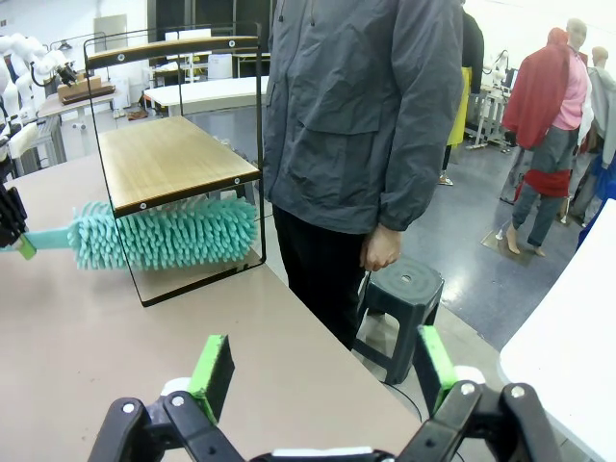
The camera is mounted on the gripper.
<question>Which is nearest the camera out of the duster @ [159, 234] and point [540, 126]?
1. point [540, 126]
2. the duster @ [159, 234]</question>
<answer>2.</answer>
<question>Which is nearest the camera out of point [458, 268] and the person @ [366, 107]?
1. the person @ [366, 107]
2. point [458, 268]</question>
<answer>1.</answer>
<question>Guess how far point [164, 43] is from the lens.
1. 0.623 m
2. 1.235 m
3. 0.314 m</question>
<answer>3.</answer>
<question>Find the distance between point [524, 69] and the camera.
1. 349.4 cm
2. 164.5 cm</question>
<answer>2.</answer>
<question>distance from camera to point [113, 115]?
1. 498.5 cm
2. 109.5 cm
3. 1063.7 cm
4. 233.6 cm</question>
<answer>1.</answer>
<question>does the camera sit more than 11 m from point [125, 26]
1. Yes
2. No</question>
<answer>2.</answer>
